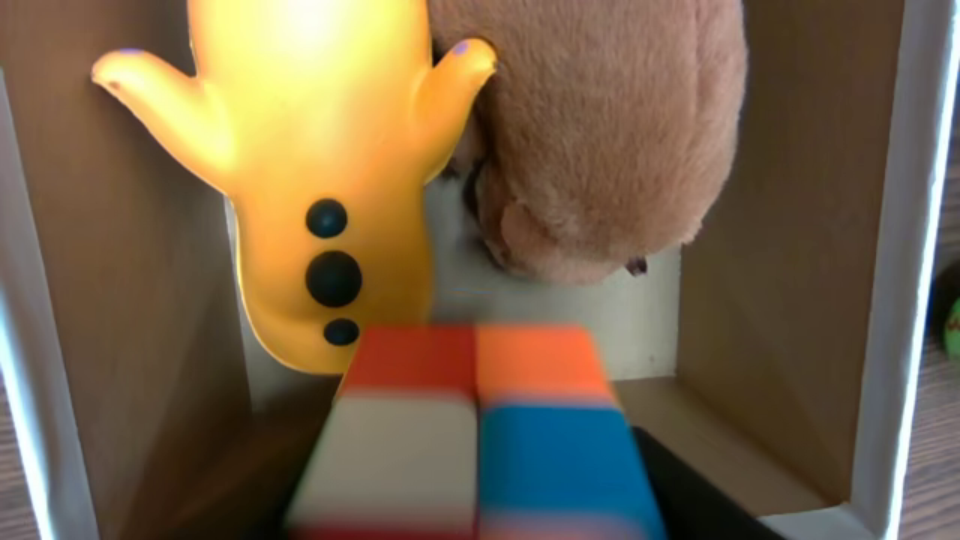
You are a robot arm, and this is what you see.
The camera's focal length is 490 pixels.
**If the yellow toy and the brown plush swapped places, on which side of the yellow toy would the brown plush then be in the image, right or left?**
left

**A sideways reach starts at the yellow toy and ends at the brown plush. Which image direction is that, left or right?**
right

